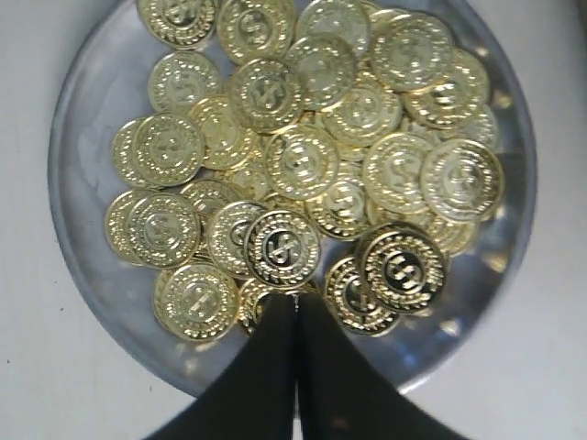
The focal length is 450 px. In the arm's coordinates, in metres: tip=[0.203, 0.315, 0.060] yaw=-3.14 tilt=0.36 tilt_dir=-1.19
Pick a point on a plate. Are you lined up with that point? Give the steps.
Plate: pixel (87, 87)
Where the gripper would land: (315, 278)
Offset right in the image ≈ -0.104 m
Offset up in the image ≈ 0.080 m
Image right, in the arm's axes = (cos(yaw), sin(yaw)) = (cos(-3.14), sin(-3.14)) = (-1.000, -0.002)
Image up, in the arm's axes = (-sin(yaw), cos(yaw)) = (0.002, -1.000)
Move = offset right · image right + offset up · image up = -0.104 · (-1.000, -0.002) + 0.080 · (0.002, -1.000) = (0.104, -0.080) m
Target = tip + move = (0.203, 0.315) + (0.104, -0.080) = (0.307, 0.235) m
Distance to move = √(0.104² + (-0.080)²) = 0.131 m
Lined up (within 0.02 m)? 0.131 ≥ 0.02, so no
